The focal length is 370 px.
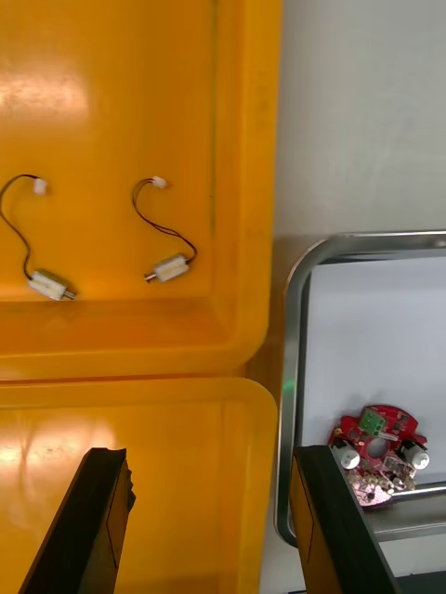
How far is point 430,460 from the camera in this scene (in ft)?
1.04

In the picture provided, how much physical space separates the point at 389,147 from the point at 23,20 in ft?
0.74

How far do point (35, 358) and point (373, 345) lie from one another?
0.23 meters

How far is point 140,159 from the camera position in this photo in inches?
8.62

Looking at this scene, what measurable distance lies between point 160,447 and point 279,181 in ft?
0.71

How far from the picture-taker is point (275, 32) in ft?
0.49

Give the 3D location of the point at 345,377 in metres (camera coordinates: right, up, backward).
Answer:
(0.101, -0.069, -0.281)

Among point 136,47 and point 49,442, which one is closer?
point 136,47

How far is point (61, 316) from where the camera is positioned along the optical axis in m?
0.22

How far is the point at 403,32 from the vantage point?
21.7 centimetres

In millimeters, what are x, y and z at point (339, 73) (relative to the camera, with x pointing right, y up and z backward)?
(76, 131, -220)

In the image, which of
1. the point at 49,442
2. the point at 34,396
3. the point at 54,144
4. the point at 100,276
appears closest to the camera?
the point at 34,396

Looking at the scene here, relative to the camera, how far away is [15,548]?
11.63 inches

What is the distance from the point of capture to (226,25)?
18.7 centimetres

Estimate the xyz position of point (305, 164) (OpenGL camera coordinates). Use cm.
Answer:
(5.8, 7.9, -23.4)

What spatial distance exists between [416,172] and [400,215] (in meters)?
0.03

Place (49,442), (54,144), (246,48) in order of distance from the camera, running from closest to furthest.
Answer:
(246,48) → (54,144) → (49,442)

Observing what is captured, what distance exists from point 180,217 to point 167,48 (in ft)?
0.31

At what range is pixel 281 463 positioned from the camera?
26.5 cm

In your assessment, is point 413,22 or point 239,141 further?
point 413,22

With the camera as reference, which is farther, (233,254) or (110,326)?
(110,326)

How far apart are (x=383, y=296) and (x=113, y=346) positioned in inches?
7.55

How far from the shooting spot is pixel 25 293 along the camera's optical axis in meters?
0.23
